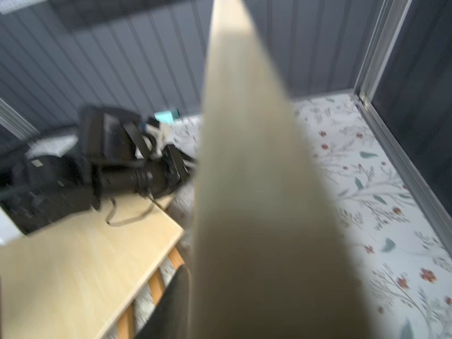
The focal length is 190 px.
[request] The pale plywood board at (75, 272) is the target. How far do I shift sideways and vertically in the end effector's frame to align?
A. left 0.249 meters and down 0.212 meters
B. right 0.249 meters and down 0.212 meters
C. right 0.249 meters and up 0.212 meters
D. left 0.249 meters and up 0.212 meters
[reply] A.
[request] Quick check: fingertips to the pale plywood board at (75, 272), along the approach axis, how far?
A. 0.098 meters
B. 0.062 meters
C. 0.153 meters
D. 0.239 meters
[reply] C.
